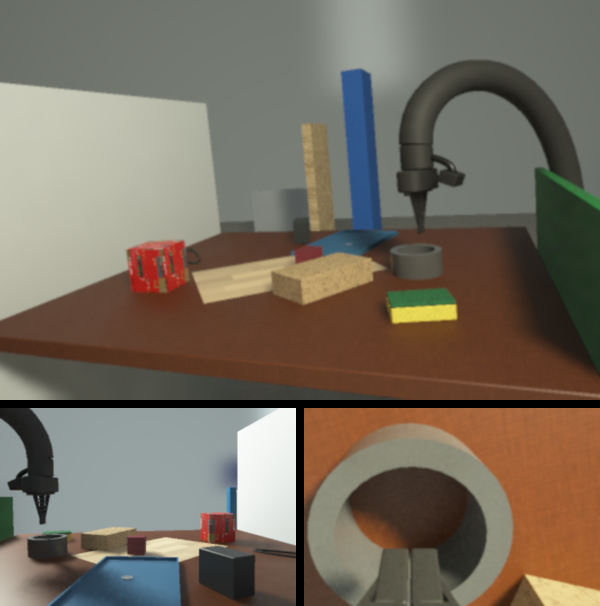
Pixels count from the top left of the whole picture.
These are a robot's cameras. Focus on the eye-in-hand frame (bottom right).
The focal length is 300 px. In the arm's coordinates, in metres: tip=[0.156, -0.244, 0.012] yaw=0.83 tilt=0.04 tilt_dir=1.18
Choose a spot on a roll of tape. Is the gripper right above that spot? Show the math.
Roll of tape: pixel (456, 554)
Spot straight below the gripper: (406, 483)
Offset right in the image ≈ 0.030 m
Offset up in the image ≈ -0.037 m
Image right, in the arm's axes = (cos(yaw), sin(yaw)) = (cos(0.83), sin(0.83)) = (0.675, 0.738)
Image up, in the arm's axes = (-sin(yaw), cos(yaw)) = (-0.738, 0.675)
Move = offset right * image right + offset up * image up = 0.030 * (0.675, 0.738) + (-0.037) * (-0.738, 0.675) = (0.048, -0.003) m
Goal = tip + move = (0.156, -0.244) + (0.048, -0.003) = (0.204, -0.247) m
Distance to move = sqrt(0.048^2 + (-0.003)^2) = 0.048 m
Lined up (within 0.02 m)? 0.048 >= 0.02, so no
